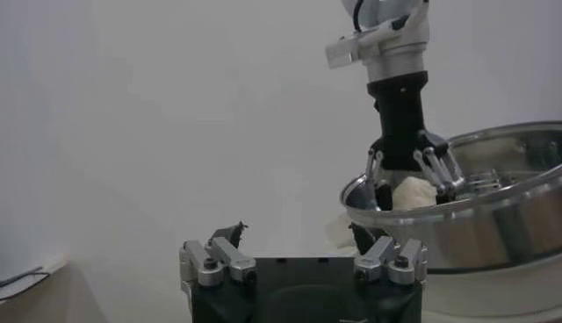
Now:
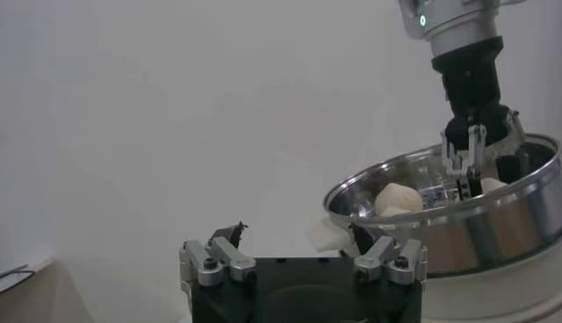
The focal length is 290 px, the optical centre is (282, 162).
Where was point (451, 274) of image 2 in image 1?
[479, 269]
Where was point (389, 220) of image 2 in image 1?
[410, 214]
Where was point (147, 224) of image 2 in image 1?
[159, 224]
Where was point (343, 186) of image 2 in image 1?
[360, 181]
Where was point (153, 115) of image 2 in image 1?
[162, 114]
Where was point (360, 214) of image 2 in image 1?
[377, 209]
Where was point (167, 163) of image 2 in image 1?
[177, 162]
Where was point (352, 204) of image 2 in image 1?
[369, 198]
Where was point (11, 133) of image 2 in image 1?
[23, 136]
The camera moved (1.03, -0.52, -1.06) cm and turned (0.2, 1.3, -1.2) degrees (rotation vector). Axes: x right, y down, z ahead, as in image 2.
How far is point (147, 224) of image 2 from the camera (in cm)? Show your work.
In image 1: (159, 224)
Lens distortion: small
Corrected for the turn = (159, 224) rotated by (-0.2, -1.3, 1.2) degrees = (150, 223)
Parallax in x = 150 - 147 = 3 px, too small to triangulate
Estimated depth ~ 68.7 cm
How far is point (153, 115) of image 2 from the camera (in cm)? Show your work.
In image 1: (162, 114)
Lens distortion: small
Corrected for the turn = (162, 114) rotated by (-0.2, -1.3, 1.2) degrees = (155, 112)
Parallax in y = 112 - 115 = -3 px, too small to triangulate
Estimated depth ~ 66.1 cm
